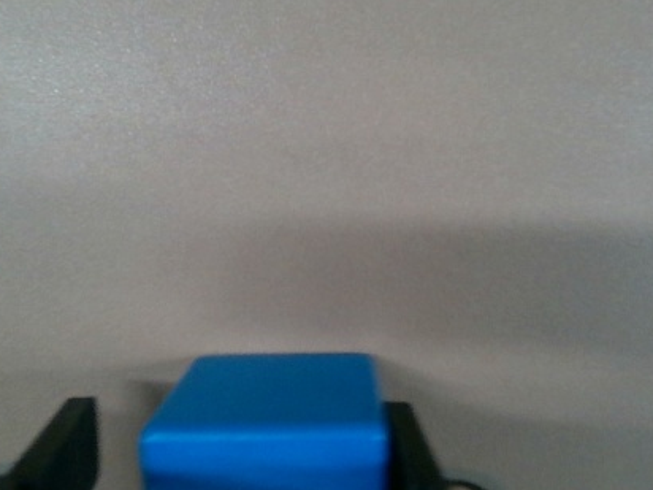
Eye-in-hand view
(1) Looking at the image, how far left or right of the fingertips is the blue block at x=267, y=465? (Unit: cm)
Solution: Roughly 0.7 centimeters right.
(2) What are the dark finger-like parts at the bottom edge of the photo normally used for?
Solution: gripping objects
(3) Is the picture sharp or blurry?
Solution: It is rather blurry and grainy, with soft edges on the objects.
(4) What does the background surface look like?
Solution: It is a plain, greyish-beige surface with soft shadows on it.
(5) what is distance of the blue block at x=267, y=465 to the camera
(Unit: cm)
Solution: Estimated at 12.2 centimeters.
